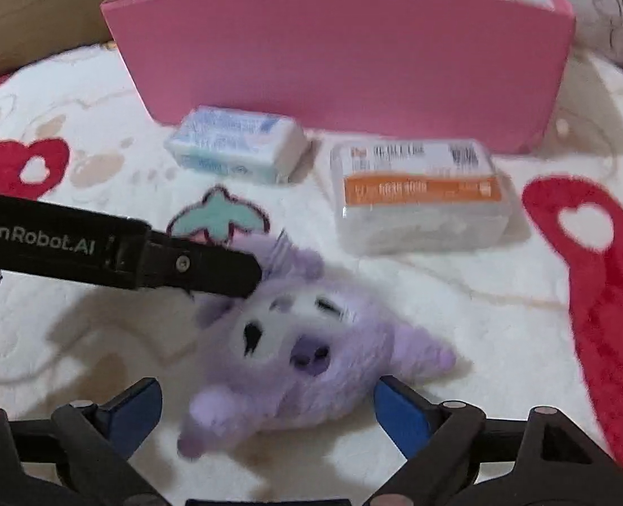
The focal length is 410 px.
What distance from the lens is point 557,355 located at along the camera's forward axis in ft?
0.552

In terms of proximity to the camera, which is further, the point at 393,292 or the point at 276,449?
the point at 393,292

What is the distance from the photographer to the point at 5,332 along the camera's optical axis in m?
0.201

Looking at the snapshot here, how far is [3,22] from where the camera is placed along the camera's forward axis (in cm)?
38.1

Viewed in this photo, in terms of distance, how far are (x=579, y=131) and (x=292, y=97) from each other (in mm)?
211

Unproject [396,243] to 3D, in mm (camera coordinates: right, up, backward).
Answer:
(43, 5, -210)

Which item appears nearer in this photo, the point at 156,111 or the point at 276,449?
the point at 276,449

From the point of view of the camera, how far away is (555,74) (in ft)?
0.632

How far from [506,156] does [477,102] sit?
0.047 meters

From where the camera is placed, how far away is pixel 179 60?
0.812 feet

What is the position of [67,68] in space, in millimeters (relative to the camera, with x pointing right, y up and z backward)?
(-278, 226, -401)

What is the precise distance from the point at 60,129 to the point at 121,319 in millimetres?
236

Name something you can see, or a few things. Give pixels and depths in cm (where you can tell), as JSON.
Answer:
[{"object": "pink box", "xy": [343, 63], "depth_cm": 23.0}, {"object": "clear orange-labelled box", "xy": [419, 198]}, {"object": "bedspread", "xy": [495, 294], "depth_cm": 19.3}, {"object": "plush", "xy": [298, 350], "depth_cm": 13.8}, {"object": "blue-and-white packet", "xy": [235, 144], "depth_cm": 25.0}]

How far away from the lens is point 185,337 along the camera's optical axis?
193mm

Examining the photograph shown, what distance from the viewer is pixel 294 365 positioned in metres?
0.136

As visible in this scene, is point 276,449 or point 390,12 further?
point 390,12

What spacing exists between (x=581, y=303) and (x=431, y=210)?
0.093 metres

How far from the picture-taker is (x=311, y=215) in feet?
0.773
